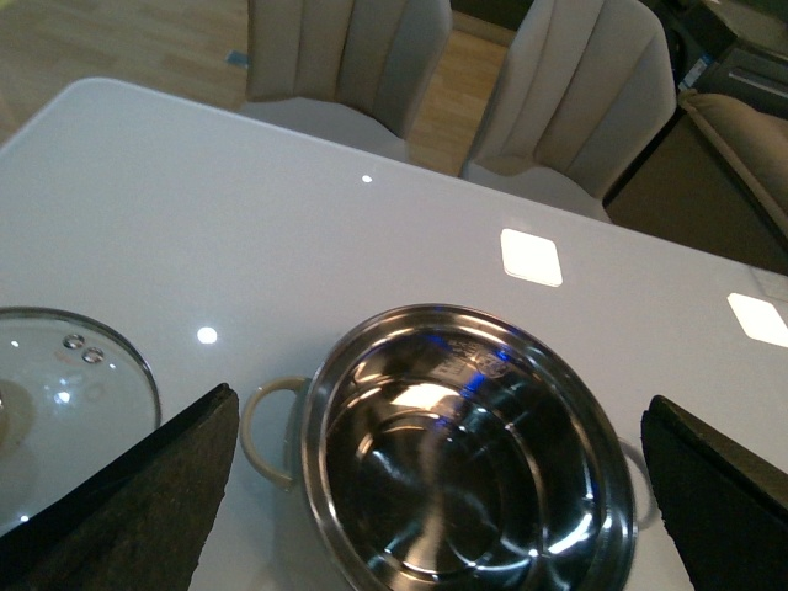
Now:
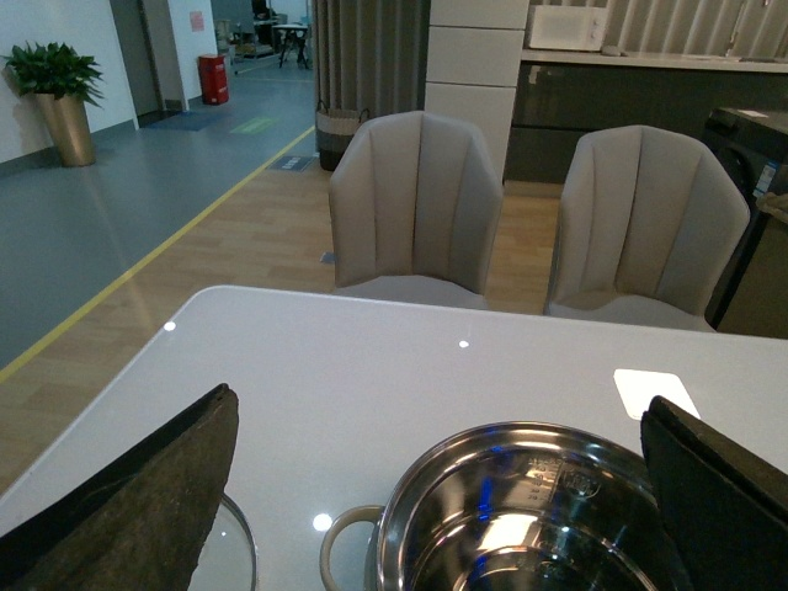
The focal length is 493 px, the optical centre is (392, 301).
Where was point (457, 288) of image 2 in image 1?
[380, 128]
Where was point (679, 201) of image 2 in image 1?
[618, 79]
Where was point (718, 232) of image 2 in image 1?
[643, 120]
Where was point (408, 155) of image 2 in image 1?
out of view
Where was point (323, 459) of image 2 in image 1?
[233, 305]
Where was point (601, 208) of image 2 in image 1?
[544, 70]
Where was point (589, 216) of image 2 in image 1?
[530, 75]
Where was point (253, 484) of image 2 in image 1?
[154, 325]
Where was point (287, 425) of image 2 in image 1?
[194, 263]
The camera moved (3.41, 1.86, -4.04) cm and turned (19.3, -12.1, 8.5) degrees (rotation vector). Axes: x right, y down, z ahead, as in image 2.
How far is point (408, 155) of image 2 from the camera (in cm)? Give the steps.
Match in image 1: out of view, so can't triangulate
Estimated depth ≈ 141.3 cm
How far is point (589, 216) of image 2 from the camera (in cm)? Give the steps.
Match in image 1: (530, 75)
Lens distortion: small
Corrected for the turn = (530, 75) rotated by (-19.3, 12.1, -8.5) degrees = (608, 221)
Disparity in x = 608 − 589 = 19 px
Pixels from centre = 608 − 392 = 216 px
Depth = (focal length × move right − pixels from centre × move ahead) / disparity = (493 × 3.41 − 216 × (-4.04)) / 19 = (1681.13 − (-872.64)) / 19 = 2553.77 / 19 = 134.4 cm
